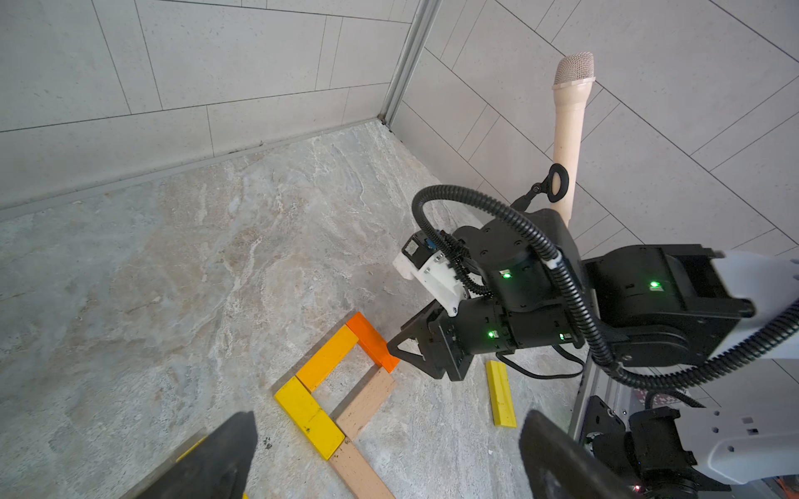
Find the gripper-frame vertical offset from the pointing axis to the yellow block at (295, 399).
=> Down: 191 mm.
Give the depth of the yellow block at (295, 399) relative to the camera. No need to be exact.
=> 323 mm.
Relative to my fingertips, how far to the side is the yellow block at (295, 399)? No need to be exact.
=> Left: 106 mm.
